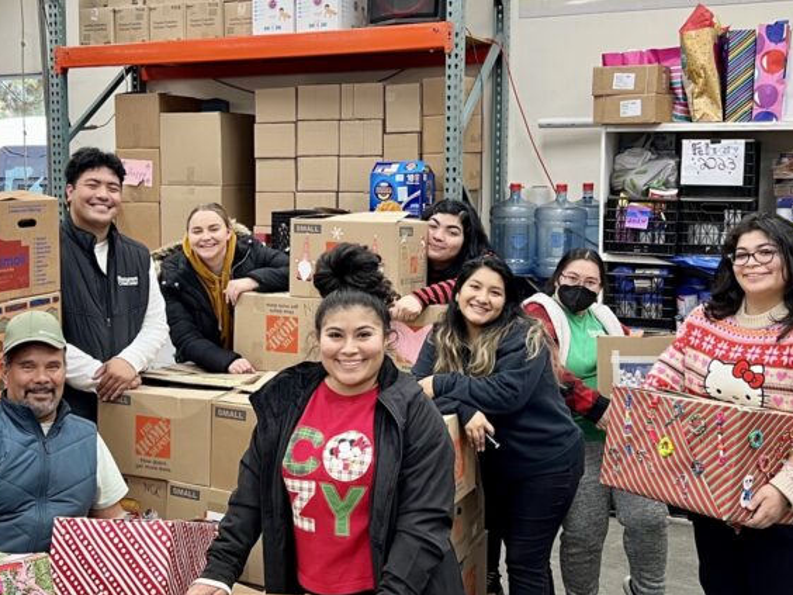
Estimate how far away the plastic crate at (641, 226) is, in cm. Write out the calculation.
Edge pixels: (603, 226), (679, 226)
Real size ~ 36.8 cm
Size in pixels = 679 - 603 = 76 px
Focal length ~ 1040 px
Depth = focal length * real size / size in pixels = 1040 * 36.8 / 76 = 503.6 cm
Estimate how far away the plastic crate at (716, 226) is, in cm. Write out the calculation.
Edge pixels: (681, 210), (755, 210)
Real size ~ 34.7 cm
Size in pixels = 755 - 681 = 74 px
Depth = focal length * real size / size in pixels = 1040 * 34.7 / 74 = 487.7 cm
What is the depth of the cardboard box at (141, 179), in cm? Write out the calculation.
Edge pixels: (139, 149), (139, 202)
Real size ~ 30.1 cm
Size in pixels = 202 - 149 = 53 px
Depth = focal length * real size / size in pixels = 1040 * 30.1 / 53 = 590.6 cm
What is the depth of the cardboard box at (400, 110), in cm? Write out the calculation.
Edge pixels: (402, 82), (402, 133)
Real size ~ 25.2 cm
Size in pixels = 133 - 82 = 51 px
Depth = focal length * real size / size in pixels = 1040 * 25.2 / 51 = 513.9 cm
